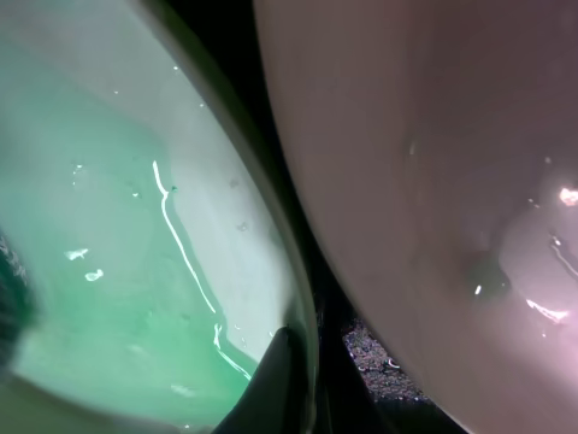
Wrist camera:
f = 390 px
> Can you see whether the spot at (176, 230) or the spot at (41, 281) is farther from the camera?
the spot at (41, 281)
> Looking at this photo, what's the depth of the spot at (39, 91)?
77 mm
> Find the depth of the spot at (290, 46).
58 mm
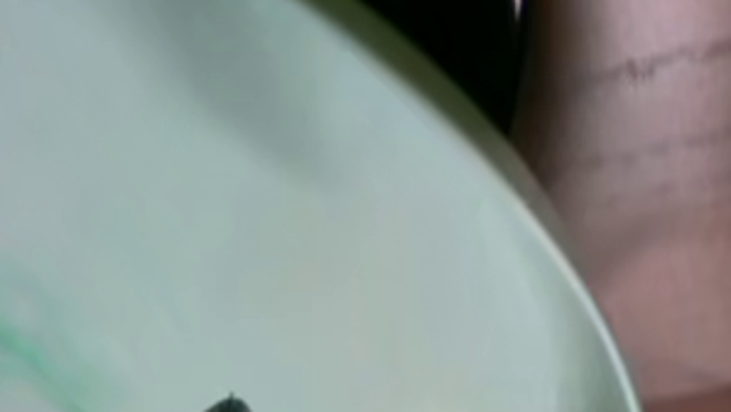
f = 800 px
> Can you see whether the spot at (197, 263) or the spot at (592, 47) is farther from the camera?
the spot at (197, 263)
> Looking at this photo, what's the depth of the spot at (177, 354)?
166 mm
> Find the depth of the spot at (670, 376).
177 mm
